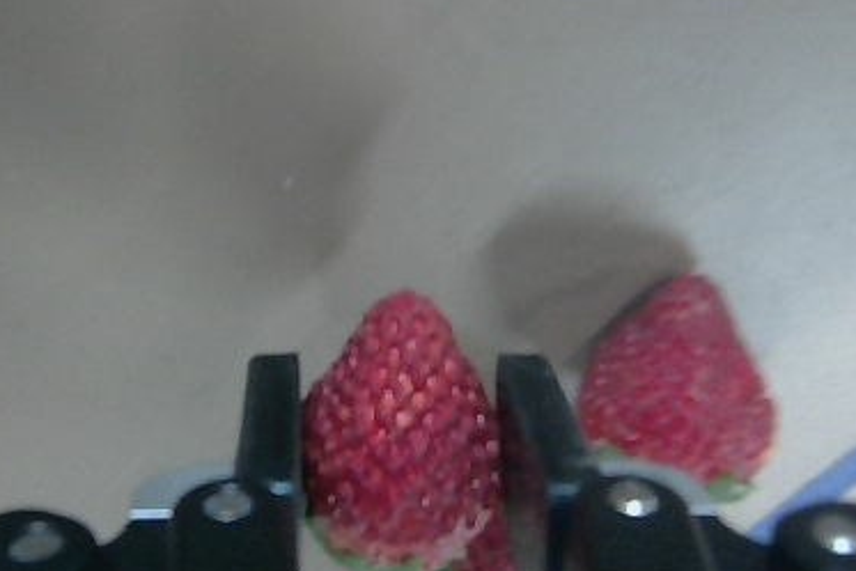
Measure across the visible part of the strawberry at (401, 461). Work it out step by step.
Real span ≈ 3.8 cm
Edge pixels: (401, 292), (401, 562)
Span in the image = 562 - 292 = 270 px
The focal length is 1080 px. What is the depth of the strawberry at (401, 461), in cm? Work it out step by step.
Distance from the camera = focal length × real span / span in the image = 1080 × 3.8 / 270 = 15.2 cm
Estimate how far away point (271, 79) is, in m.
0.156
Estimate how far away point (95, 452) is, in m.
0.195
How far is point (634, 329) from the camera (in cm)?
18.0
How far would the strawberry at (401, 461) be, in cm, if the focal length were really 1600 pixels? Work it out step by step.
Distance from the camera = focal length × real span / span in the image = 1600 × 3.8 / 270 = 22.5 cm
